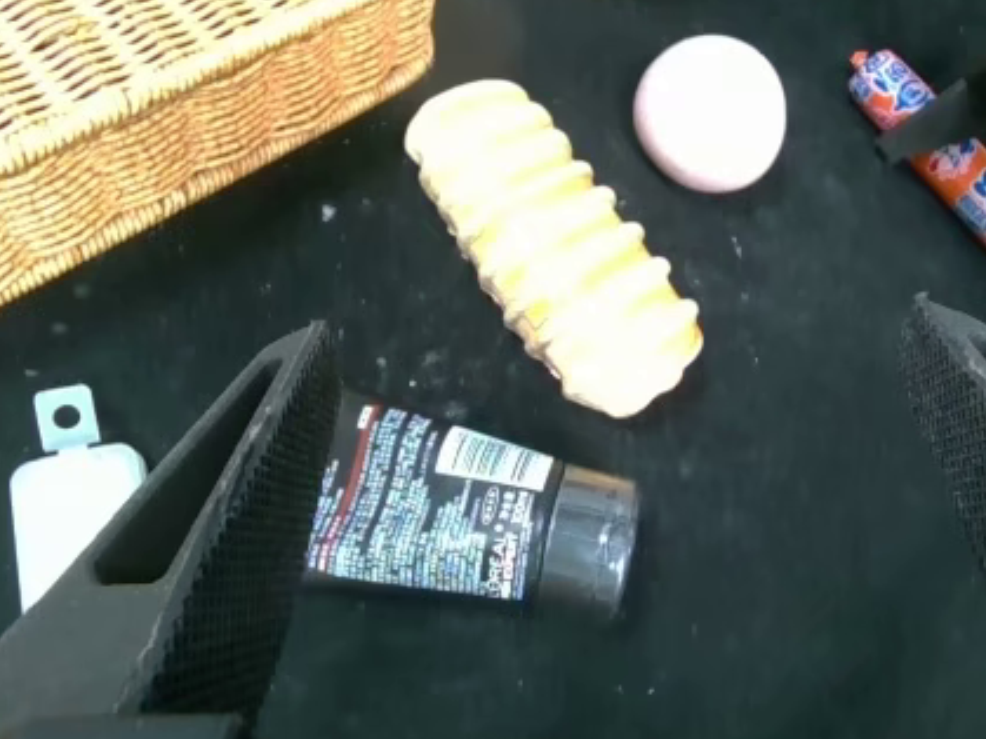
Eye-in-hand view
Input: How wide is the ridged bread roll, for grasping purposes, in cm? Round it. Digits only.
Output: 6
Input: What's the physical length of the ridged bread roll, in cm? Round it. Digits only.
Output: 14
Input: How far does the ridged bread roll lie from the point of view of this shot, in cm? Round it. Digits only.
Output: 28
